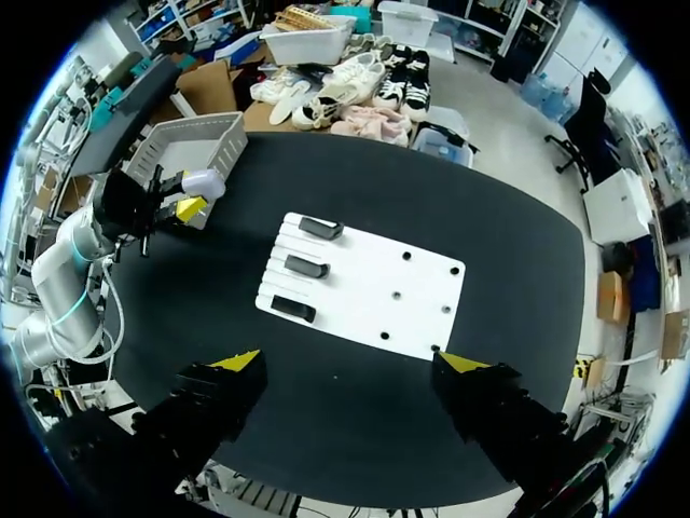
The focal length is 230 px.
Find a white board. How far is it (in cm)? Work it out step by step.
Position in the image: (377, 294)
Endpoints: (347, 337), (377, 235)
Size in pixels = sqrt((377 - 347)^2 + (337 - 235)^2) = 106 px
Real size: about 15.9 cm
Depth = focal length * real size / size in pixels = 230 * 15.9 / 106 = 34.5 cm
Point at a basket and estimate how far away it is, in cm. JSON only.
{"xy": [205, 140], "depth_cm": 40.9}
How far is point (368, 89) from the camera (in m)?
0.654
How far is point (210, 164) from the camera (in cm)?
31.2
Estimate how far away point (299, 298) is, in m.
0.329
